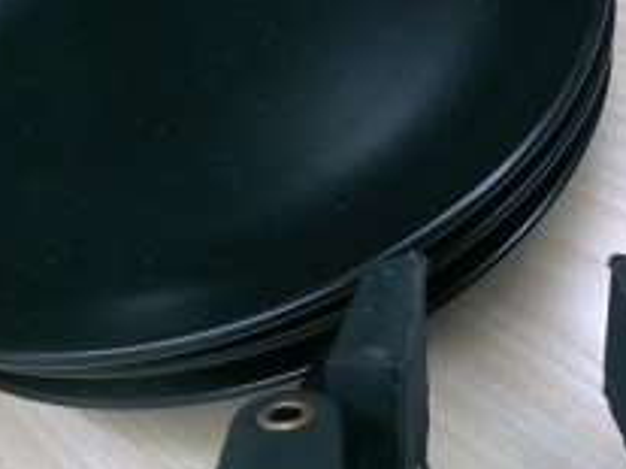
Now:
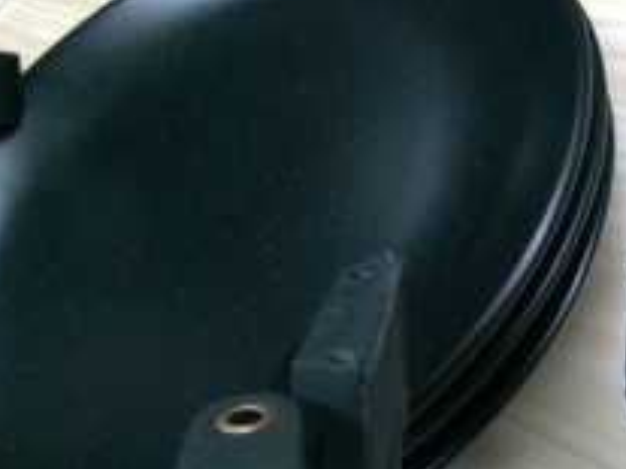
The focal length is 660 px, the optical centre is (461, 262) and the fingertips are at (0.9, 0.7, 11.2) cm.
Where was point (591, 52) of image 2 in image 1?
out of view
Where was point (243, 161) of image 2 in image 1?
[232, 26]
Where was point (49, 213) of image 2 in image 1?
[17, 36]
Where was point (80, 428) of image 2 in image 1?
[35, 244]
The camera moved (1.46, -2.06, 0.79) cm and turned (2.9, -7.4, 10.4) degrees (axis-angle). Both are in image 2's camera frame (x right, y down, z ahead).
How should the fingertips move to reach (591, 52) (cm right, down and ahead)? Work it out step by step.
In image 1: out of view, so can't triangulate
Depth by eye ≈ 16.1 cm
Right of the camera = (x - centre x) × depth / focal length = (591 - 461) × 16.1 / 660 = 3.2 cm
Down from the camera = (y - centre y) × depth / focal length = (52 - 262) × 16.1 / 660 = -5.1 cm
From the fingertips = (right, down, depth) - fingertips = (3.2, -5.1, 16.1) - (0.9, 0.7, 11.2) = (2.3, -5.8, 4.9) cm
Would closing now pinch that exact spot? no
